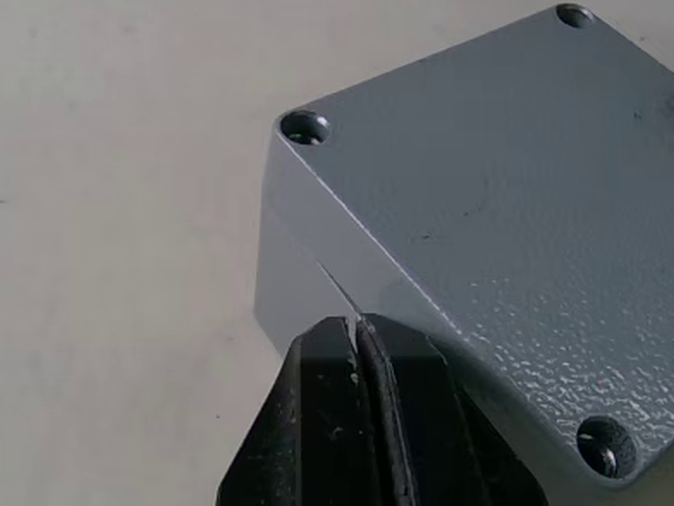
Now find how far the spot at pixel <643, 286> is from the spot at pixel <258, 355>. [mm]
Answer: That's roughly 74 millimeters.
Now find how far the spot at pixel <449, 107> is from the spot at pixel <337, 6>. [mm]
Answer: That's roughly 120 millimeters.
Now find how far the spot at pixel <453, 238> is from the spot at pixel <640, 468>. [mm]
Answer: That's roughly 38 millimeters.
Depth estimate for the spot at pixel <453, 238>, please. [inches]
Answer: Estimated at 3.9 inches.
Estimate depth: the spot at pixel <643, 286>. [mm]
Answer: Approximately 98 millimeters.
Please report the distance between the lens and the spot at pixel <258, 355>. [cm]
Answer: Maybe 13.9 centimeters.
